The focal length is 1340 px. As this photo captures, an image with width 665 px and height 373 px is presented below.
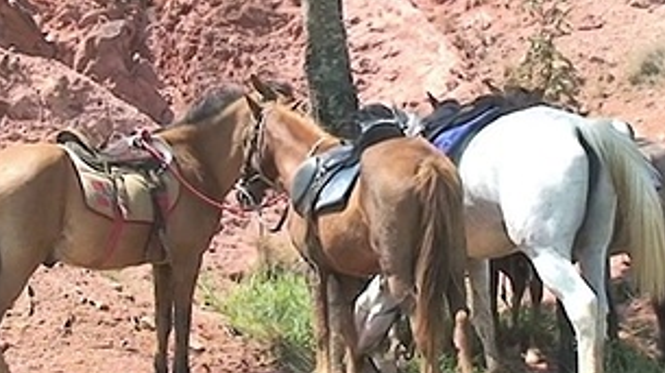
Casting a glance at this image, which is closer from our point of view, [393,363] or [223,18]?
[393,363]

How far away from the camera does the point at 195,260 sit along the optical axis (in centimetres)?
864

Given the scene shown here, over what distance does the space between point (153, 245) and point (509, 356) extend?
278cm

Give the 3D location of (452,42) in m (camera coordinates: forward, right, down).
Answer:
(16.19, 1.45, -1.74)

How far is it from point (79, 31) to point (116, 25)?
410mm

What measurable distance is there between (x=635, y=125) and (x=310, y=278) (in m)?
7.23

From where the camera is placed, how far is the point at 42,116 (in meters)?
12.3

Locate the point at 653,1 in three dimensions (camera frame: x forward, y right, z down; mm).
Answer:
(17292, 4152, -2401)

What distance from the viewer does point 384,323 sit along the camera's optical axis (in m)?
8.20

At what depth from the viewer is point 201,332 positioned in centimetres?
993

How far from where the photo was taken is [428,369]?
698cm

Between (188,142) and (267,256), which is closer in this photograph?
(188,142)

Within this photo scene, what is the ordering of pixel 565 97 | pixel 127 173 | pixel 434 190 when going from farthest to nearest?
1. pixel 565 97
2. pixel 127 173
3. pixel 434 190

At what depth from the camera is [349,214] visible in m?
7.39

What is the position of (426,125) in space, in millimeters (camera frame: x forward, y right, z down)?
(8485, 595, -387)

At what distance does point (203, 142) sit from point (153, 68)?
250 inches

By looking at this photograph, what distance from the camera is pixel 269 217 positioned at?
42.3 ft

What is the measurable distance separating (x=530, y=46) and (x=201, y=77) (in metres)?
3.80

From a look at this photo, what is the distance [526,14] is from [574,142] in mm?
9366

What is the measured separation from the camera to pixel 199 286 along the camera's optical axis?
1099 cm

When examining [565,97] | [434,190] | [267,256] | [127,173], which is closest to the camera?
[434,190]

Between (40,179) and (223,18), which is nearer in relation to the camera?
(40,179)

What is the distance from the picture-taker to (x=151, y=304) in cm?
1044
